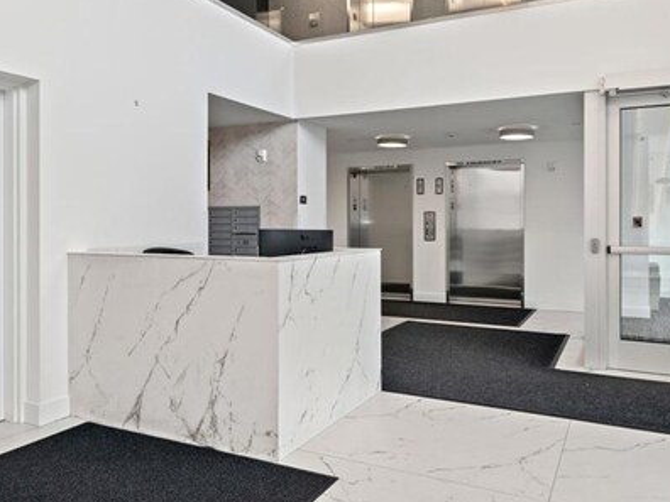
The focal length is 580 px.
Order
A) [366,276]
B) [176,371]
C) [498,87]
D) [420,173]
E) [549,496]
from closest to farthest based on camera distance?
[549,496], [176,371], [366,276], [498,87], [420,173]

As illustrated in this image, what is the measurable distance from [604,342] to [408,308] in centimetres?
375

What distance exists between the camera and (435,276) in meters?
9.16

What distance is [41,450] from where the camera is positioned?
327cm

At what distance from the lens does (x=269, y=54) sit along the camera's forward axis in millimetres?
6118

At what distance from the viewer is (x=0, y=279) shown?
376 centimetres

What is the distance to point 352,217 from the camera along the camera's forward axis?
9.70m

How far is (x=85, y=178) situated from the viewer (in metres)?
4.00

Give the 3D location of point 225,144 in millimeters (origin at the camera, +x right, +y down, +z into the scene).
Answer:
(-1321, -1292, 6997)

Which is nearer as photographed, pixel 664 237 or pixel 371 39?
pixel 664 237

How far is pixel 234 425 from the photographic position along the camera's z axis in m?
3.24

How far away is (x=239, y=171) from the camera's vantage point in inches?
273

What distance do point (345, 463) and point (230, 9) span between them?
4384mm

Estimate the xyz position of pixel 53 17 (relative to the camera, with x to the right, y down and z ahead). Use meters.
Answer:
(-1.84, -1.53, 3.77)

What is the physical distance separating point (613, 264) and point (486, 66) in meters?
2.18

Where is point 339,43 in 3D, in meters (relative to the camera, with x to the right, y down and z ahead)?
(0.05, -2.26, 6.26)

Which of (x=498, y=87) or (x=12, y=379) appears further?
(x=498, y=87)

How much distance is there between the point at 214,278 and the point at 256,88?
3178mm

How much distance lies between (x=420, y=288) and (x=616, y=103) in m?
4.82

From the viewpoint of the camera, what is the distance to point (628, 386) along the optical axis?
4.51 metres

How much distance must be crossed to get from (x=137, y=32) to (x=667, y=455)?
4.53m

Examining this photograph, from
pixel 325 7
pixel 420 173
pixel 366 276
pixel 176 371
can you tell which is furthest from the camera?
pixel 420 173

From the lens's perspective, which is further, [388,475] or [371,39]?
[371,39]
